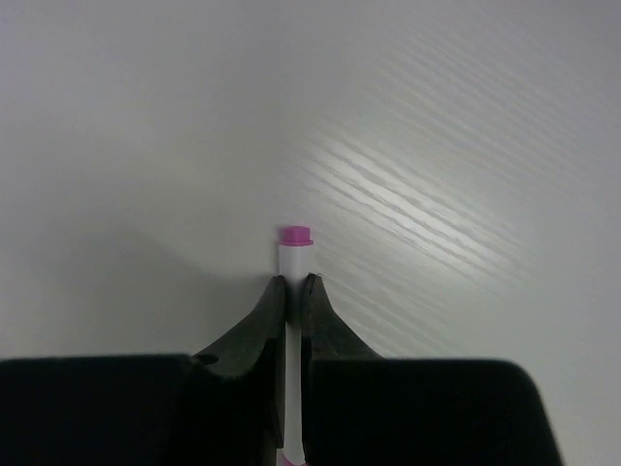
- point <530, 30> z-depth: 16.5 cm
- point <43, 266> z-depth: 14.3 cm
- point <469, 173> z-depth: 16.5 cm
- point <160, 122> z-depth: 14.6 cm
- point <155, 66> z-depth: 14.4 cm
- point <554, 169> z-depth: 17.1 cm
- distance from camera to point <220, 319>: 15.4 cm
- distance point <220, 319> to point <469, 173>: 12.1 cm
